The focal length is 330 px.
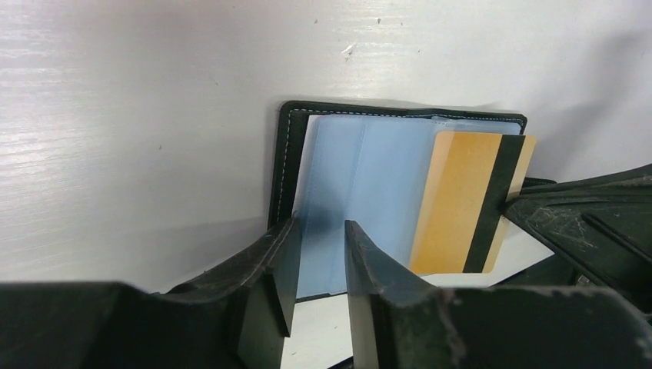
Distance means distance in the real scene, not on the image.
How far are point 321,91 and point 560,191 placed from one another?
0.14 meters

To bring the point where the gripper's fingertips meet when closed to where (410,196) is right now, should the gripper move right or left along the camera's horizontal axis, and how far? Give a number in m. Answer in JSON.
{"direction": "right", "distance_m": 0.045}

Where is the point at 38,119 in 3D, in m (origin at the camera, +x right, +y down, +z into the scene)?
(-0.083, -0.020, 0.094)

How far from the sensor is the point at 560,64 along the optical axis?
200mm

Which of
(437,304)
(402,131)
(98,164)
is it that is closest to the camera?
(437,304)

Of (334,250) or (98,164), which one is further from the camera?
(334,250)

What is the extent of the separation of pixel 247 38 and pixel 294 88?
0.080 feet

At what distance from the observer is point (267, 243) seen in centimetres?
10.8

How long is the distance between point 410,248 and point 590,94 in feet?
0.58

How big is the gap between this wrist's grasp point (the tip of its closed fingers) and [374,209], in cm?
3.0

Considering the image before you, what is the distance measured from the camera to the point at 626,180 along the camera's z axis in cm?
16.8

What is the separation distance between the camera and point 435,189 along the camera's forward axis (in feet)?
0.55

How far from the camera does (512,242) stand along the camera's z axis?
0.27m

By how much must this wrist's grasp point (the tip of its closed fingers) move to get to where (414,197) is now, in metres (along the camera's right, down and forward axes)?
(0.047, -0.012, 0.018)

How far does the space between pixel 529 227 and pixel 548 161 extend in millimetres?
98

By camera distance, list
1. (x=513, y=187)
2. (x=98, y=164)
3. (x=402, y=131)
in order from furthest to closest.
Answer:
(x=513, y=187) → (x=402, y=131) → (x=98, y=164)

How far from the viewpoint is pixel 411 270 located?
7.33 inches

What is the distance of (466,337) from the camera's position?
0.098ft

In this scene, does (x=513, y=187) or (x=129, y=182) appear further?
(x=513, y=187)

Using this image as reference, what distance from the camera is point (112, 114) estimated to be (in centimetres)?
10.2

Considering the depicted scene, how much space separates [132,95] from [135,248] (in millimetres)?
57

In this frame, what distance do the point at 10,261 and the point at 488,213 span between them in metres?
0.20

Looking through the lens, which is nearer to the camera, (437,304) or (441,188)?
(437,304)

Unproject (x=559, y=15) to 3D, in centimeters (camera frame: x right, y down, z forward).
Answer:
(12.5, -9.5, 18.1)

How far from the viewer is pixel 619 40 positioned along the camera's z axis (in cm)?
21.8

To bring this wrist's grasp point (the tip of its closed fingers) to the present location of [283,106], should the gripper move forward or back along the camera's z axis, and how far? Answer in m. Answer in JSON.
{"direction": "back", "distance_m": 0.023}

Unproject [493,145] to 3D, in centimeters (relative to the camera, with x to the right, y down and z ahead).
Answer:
(8.1, -2.1, 16.4)
